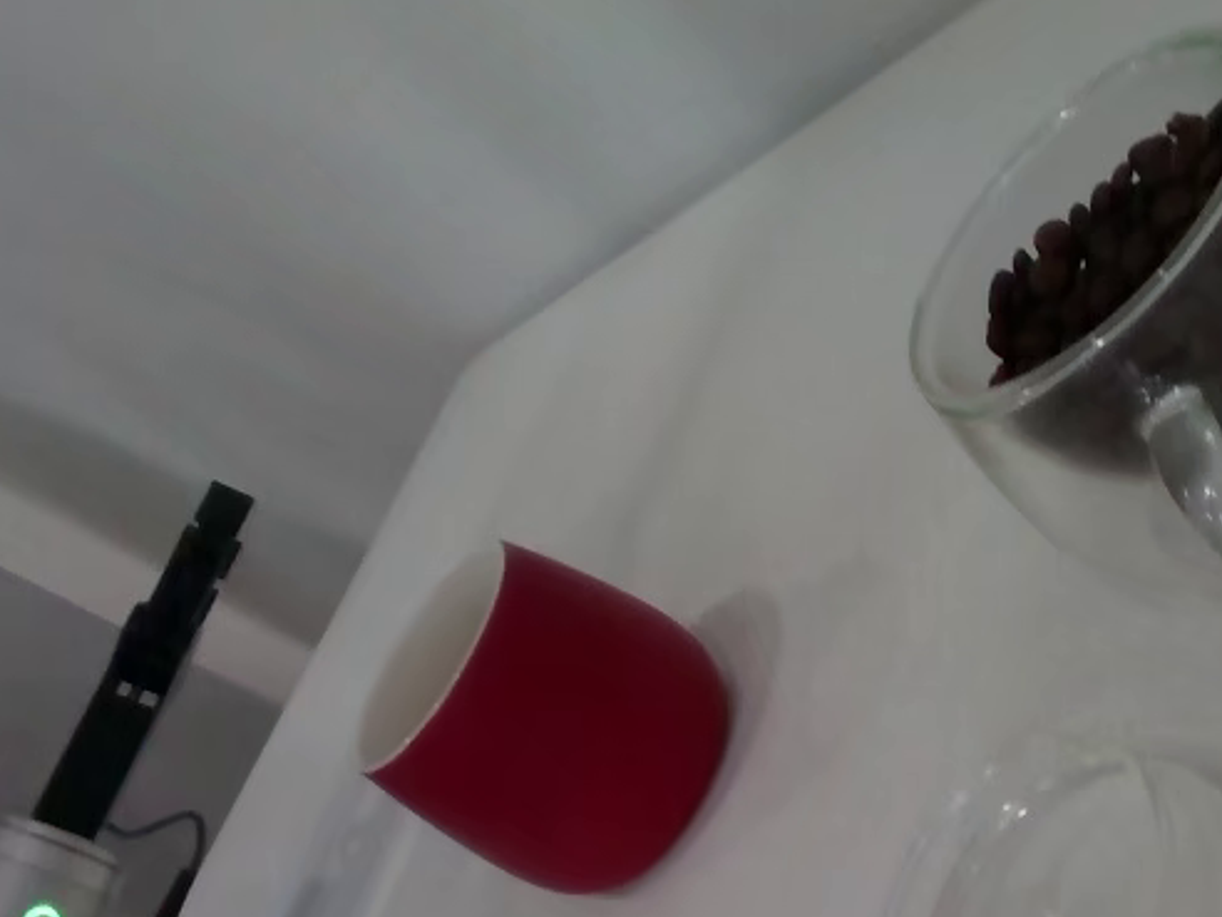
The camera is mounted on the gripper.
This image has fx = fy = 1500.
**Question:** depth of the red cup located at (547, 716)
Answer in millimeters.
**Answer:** 421

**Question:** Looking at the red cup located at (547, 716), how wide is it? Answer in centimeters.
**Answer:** 11.0

